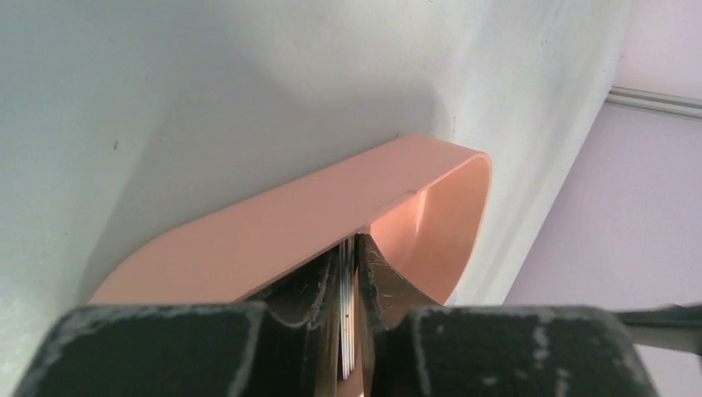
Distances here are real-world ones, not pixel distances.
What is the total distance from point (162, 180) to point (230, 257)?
31 millimetres

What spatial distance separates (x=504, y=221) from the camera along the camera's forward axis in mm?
447

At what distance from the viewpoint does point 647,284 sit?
653 millimetres

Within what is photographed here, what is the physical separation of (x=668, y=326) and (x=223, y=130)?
0.599 ft

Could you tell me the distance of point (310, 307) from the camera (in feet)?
0.250

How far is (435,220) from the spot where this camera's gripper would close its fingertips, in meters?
0.091

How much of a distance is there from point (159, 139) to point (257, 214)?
0.036 m

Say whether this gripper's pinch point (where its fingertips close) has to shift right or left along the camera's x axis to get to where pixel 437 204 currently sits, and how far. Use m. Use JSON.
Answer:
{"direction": "right", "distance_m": 0.054}

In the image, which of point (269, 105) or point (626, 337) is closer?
point (626, 337)

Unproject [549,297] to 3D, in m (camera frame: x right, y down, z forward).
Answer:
(0.402, 0.200, 0.723)

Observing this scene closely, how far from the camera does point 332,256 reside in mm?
113

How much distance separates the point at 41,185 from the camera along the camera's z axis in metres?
0.081

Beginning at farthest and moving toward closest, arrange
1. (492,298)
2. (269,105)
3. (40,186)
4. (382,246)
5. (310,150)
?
(492,298)
(382,246)
(310,150)
(269,105)
(40,186)

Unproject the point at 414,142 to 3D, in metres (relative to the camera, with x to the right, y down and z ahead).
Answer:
(0.029, -0.027, 0.168)

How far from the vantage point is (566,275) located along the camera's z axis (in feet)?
2.359

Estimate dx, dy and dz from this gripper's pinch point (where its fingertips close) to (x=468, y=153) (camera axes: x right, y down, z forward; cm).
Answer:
(5.4, -3.9, 1.1)

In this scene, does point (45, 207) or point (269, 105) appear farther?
point (269, 105)

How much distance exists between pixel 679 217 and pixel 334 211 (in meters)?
0.824

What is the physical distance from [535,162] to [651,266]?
1.379 ft

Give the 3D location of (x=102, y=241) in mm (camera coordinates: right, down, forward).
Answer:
(-68, 11, 96)

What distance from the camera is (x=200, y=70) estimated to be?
99 mm

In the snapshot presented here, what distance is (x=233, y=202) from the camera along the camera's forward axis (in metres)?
0.124

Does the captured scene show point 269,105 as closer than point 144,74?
No

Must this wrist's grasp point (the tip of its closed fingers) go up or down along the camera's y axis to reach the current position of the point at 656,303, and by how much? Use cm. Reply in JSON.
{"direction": "down", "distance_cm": 17.0}

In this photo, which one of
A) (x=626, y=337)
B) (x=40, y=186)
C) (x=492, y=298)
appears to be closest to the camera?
(x=626, y=337)

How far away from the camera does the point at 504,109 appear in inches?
11.70

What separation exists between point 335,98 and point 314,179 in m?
0.036
